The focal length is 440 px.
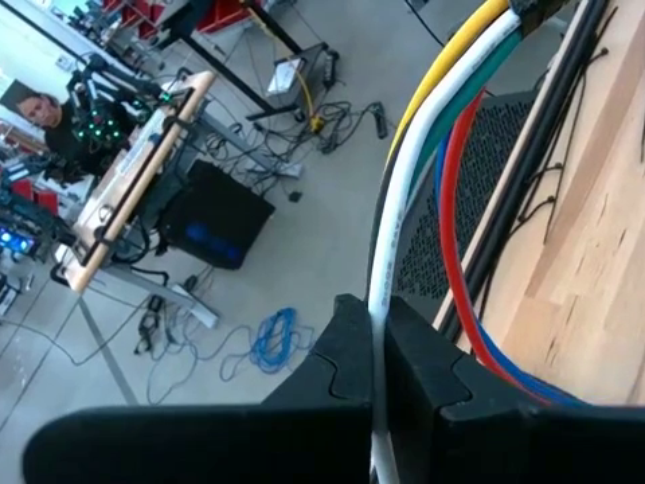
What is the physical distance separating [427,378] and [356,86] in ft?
9.153

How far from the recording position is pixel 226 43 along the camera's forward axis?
464.0cm

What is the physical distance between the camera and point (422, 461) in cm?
6.8

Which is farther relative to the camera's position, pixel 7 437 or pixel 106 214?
pixel 7 437

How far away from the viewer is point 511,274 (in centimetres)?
51.2

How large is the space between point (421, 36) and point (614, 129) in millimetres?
2207

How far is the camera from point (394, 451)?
0.282 feet

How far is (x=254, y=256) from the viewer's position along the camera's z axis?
259.8 cm

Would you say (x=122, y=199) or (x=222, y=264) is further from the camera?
(x=222, y=264)

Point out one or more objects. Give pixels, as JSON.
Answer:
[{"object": "white cable", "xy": [379, 274]}]

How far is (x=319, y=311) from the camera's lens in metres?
1.998

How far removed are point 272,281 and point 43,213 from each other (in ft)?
4.232

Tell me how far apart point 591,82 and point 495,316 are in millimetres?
338

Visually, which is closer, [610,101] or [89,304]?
[610,101]

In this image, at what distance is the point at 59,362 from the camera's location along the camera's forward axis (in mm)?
3964

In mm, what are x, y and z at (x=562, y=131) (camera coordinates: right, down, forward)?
(314, -145, 555)

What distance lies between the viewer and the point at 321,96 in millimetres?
2897

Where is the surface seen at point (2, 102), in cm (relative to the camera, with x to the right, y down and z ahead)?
(-271.1, -117.7, 376.9)
